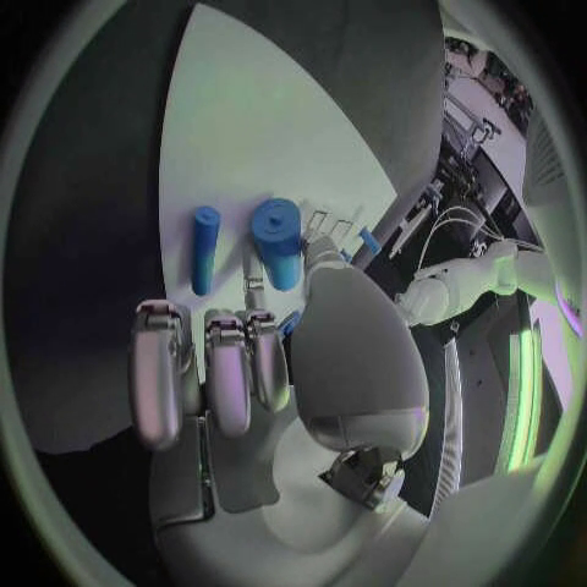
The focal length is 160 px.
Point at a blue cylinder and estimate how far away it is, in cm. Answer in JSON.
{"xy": [207, 219], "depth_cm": 7.6}
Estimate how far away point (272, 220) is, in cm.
10.8
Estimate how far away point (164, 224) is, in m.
0.071
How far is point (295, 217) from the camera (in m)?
0.110
